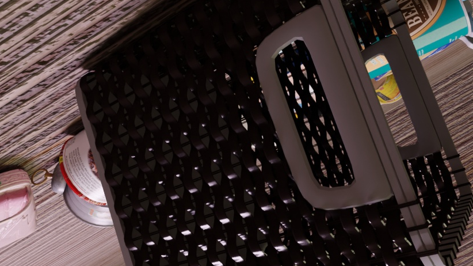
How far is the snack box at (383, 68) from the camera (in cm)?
110.9
